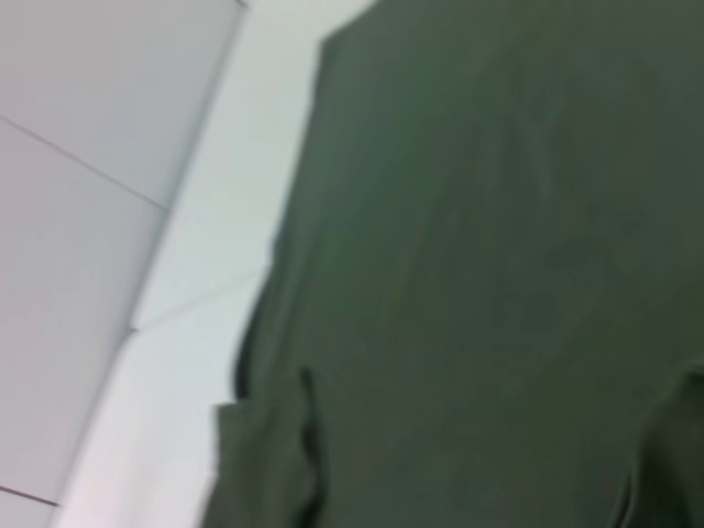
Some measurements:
Question: Determine the additional camera distance of the point at (614,185) over the point at (683,271).
Options: 4.9 centimetres | 1.4 centimetres | 2.6 centimetres | 0.8 centimetres
Answer: 4.9 centimetres

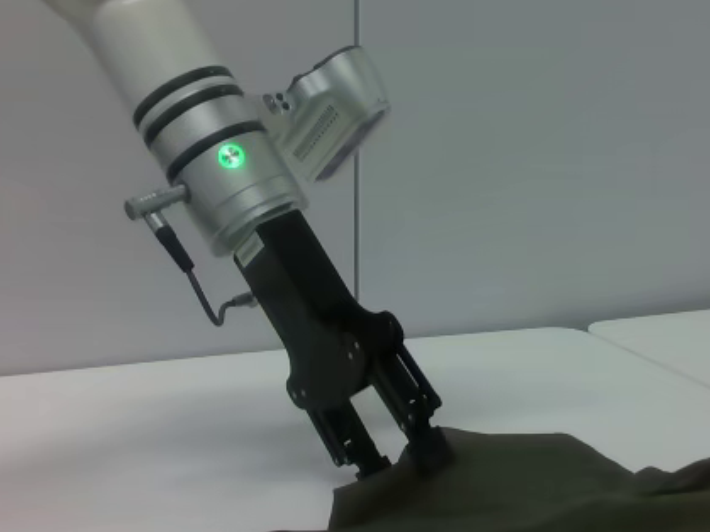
Question: Determine the additional camera distance of the point at (661,315) over the point at (338,73).
Options: 12.0 centimetres | 21.6 centimetres | 6.7 centimetres | 38.9 centimetres
Answer: 38.9 centimetres

